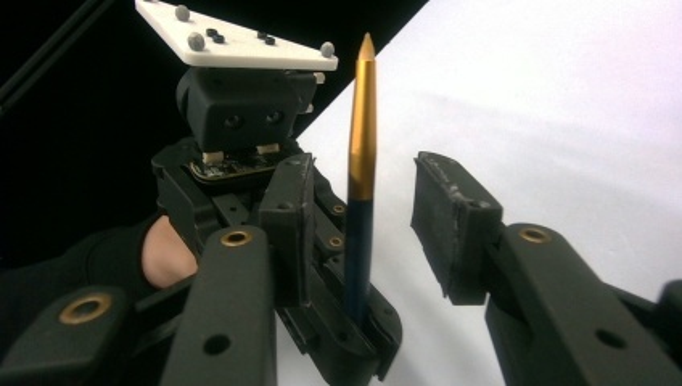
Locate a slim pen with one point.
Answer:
(361, 161)

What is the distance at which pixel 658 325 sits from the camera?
0.198 ft

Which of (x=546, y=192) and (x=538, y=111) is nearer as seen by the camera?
(x=546, y=192)

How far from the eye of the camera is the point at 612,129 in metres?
0.204

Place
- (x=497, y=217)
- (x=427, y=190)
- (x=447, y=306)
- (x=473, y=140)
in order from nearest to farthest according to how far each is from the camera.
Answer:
(x=497, y=217), (x=427, y=190), (x=447, y=306), (x=473, y=140)

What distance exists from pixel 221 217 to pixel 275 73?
0.070m

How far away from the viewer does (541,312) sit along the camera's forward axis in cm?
5.4

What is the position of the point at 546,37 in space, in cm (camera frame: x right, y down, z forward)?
(17.3, -13.0, 29.1)

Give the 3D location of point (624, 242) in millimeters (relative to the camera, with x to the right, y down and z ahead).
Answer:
(135, 23, 165)

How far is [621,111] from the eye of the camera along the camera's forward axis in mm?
207

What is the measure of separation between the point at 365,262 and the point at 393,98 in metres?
0.315

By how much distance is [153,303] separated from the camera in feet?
0.230

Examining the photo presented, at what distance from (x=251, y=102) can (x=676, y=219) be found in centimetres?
19.6

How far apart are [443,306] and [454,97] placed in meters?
0.200

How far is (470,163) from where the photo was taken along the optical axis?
260mm

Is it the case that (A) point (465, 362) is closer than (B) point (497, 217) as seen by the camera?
No

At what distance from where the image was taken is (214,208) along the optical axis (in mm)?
146

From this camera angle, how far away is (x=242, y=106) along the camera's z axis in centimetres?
14.5
